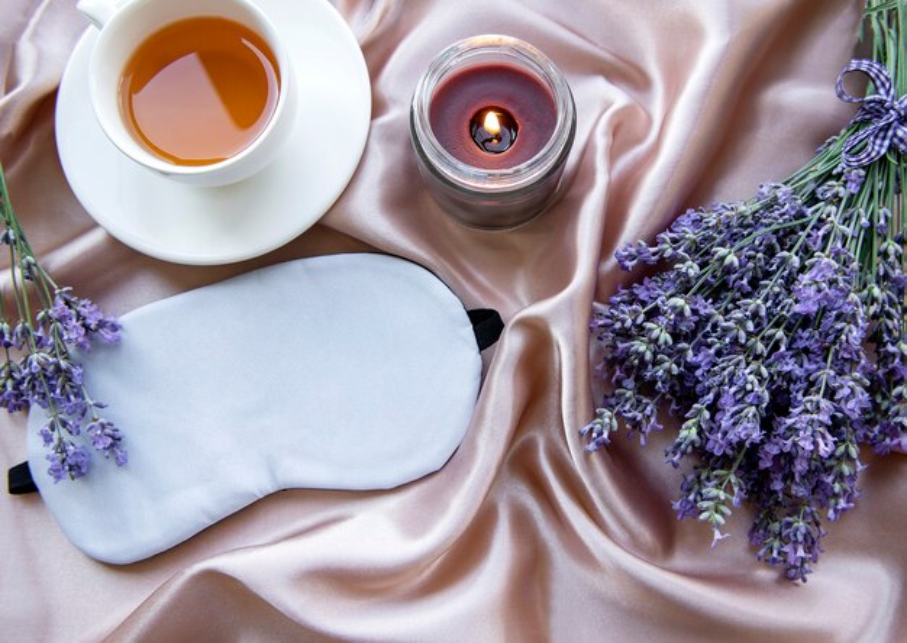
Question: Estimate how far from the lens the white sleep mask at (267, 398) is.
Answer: About 0.584 m.

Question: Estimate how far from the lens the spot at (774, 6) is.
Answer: About 0.573 m.

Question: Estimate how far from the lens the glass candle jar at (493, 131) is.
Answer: About 0.561 m.

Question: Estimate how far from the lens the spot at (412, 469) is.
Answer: About 0.580 m.

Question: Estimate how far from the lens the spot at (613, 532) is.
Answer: About 0.574 m.

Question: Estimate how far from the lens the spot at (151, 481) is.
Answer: About 0.580 m.

